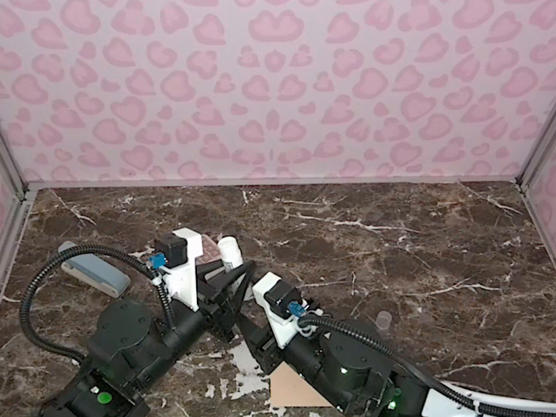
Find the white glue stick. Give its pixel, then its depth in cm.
(231, 255), 66.4 cm
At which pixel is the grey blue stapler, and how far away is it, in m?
(96, 271), 1.027 m
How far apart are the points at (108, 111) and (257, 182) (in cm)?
36.4
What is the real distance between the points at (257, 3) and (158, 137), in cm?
36.6
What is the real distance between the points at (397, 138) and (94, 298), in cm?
73.1
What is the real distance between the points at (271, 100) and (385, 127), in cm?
26.2
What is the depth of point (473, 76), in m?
1.066
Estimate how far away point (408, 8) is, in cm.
96.0
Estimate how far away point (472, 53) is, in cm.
102.6
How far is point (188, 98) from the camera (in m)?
1.100
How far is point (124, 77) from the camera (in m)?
1.057
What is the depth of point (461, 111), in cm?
112.8
